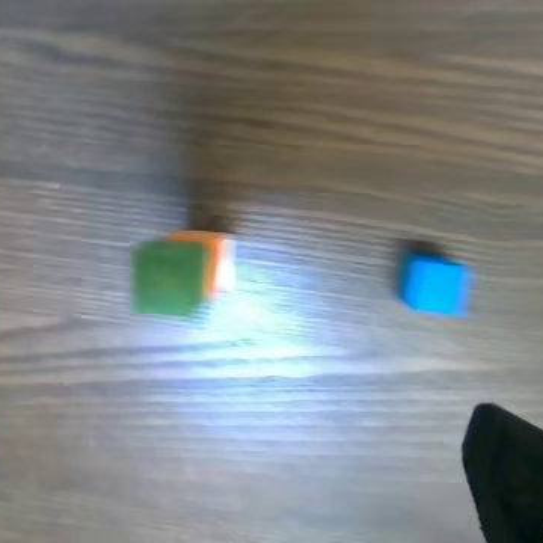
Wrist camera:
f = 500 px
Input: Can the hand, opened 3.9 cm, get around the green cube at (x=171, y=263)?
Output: Yes.
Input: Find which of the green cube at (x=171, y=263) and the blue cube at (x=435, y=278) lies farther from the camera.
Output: The blue cube.
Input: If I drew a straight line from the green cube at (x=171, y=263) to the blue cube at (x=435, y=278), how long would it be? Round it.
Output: 14 cm.
